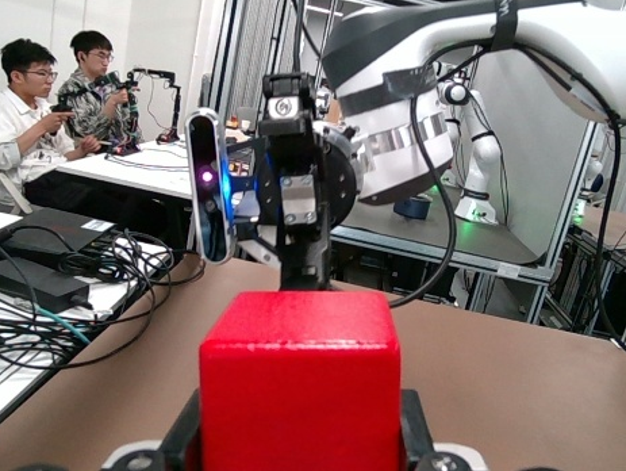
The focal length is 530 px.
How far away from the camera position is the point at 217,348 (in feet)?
0.42

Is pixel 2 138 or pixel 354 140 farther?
pixel 2 138

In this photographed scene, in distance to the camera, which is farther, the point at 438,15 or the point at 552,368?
the point at 552,368

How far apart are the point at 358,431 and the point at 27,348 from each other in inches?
32.96

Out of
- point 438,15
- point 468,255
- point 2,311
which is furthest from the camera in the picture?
point 468,255

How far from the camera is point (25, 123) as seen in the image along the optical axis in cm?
239.7

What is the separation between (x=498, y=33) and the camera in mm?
471

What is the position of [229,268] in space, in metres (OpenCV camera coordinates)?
(-0.211, 0.083, 1.345)

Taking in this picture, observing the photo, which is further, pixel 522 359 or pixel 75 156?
pixel 75 156

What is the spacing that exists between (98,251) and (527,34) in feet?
3.22

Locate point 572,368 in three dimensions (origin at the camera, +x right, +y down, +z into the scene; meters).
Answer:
(0.587, 0.301, 1.159)

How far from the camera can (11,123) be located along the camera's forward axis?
7.664ft

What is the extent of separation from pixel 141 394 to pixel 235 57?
79.8cm

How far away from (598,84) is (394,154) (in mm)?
193

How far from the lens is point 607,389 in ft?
3.60

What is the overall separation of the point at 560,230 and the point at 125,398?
2098mm

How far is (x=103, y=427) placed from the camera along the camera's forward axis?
707mm

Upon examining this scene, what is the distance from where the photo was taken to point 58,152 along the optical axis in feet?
8.51

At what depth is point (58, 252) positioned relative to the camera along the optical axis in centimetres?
106.6

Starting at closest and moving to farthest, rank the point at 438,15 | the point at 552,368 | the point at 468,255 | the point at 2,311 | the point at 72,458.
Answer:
the point at 438,15 < the point at 72,458 < the point at 2,311 < the point at 552,368 < the point at 468,255

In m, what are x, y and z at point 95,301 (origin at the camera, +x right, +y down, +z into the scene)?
(-0.415, 0.125, 1.025)

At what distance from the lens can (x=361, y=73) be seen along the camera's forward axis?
47.3cm

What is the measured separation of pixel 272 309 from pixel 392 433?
4.8 centimetres
